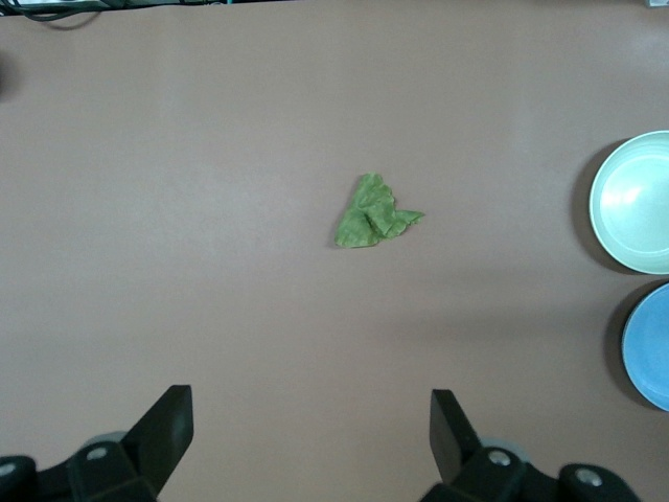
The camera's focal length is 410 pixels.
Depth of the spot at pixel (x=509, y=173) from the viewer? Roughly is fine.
The distance from the camera to the spot at pixel (x=509, y=173) is 589 millimetres.
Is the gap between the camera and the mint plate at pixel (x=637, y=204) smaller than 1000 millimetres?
yes
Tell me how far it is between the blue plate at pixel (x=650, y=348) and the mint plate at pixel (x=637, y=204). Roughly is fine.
The vector from the blue plate at pixel (x=650, y=348) to the mint plate at pixel (x=637, y=204) has a length of 210 millimetres.
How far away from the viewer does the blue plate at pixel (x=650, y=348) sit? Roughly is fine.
The blue plate at pixel (x=650, y=348) lies at roughly 583 millimetres from the camera.
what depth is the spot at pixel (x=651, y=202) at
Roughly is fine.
As far as I can tell, the spot at pixel (x=651, y=202) is 577 millimetres from the camera.
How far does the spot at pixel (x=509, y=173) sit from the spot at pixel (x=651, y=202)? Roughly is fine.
The straight-line distance between the spot at pixel (x=651, y=202) and the spot at pixel (x=509, y=173) is 205 millimetres.
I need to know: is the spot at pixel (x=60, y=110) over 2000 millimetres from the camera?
no
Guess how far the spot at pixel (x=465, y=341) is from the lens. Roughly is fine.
The estimated depth of the spot at pixel (x=465, y=341) from the camera is 599 millimetres.
